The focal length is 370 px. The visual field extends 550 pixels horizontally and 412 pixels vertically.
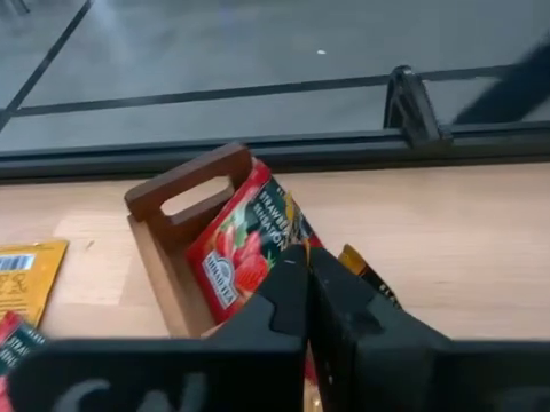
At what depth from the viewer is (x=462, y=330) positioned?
187mm

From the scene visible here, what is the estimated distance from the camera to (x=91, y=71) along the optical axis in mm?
2037

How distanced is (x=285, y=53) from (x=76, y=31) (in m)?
1.477

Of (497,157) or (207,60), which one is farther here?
(207,60)

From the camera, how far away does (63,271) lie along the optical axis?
0.241 metres

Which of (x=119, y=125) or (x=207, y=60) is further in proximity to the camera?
(x=207, y=60)

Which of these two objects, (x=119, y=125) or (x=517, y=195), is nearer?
(x=517, y=195)

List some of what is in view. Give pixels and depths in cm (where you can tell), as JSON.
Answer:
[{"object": "handle wall", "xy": [188, 197]}, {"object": "red sachet", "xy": [240, 247], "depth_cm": 19.3}]

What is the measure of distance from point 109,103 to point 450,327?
6.357 feet

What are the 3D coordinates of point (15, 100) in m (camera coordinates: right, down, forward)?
(-1.372, -0.560, 1.950)

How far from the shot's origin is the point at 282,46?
75.33 inches

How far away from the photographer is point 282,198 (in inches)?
7.50

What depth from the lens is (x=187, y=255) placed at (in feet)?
0.704

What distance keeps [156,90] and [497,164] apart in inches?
71.54

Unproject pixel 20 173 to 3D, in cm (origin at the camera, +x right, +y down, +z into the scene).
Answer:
(-20.0, -2.6, 29.0)

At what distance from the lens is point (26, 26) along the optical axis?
253.1 centimetres

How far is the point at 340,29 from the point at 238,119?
2.697 ft

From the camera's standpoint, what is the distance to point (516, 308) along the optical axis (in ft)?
0.623
